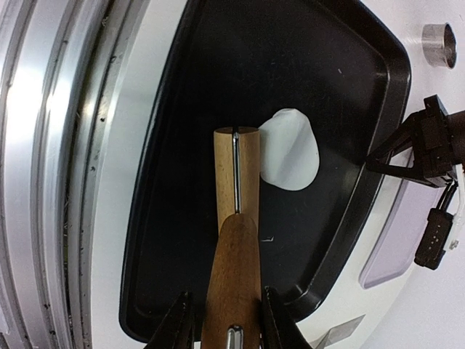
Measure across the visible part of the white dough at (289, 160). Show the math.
Actual span ≈ 6.6 cm
Edge pixels: (288, 108), (290, 190)
Span in pixels = sqrt((290 - 288)^2 + (190 - 108)^2) = 82 px
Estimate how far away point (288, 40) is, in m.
0.172
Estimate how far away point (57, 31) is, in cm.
10.4
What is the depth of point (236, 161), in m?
0.148
